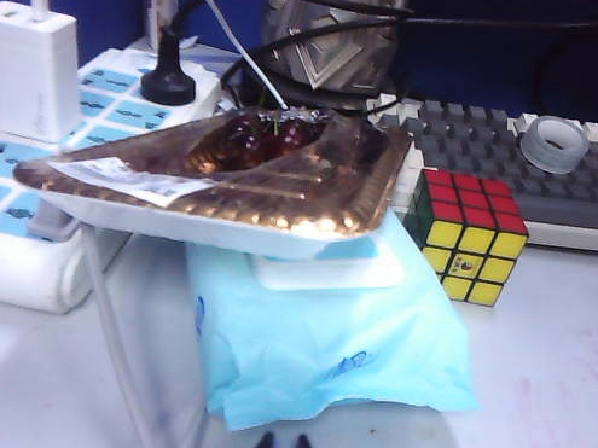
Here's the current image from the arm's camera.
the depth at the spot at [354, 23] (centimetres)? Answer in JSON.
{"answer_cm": 43.8}
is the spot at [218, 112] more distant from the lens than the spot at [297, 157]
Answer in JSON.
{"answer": true}
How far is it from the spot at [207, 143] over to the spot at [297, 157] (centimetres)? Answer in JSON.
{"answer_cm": 5.4}
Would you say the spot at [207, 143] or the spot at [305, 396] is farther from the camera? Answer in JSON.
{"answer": "spot at [207, 143]"}
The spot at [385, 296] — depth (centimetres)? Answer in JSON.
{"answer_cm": 25.1}
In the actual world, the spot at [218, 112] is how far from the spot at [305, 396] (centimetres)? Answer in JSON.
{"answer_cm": 30.0}
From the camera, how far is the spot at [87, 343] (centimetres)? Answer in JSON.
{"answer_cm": 27.1}
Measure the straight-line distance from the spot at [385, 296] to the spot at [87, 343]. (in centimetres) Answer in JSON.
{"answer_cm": 14.3}
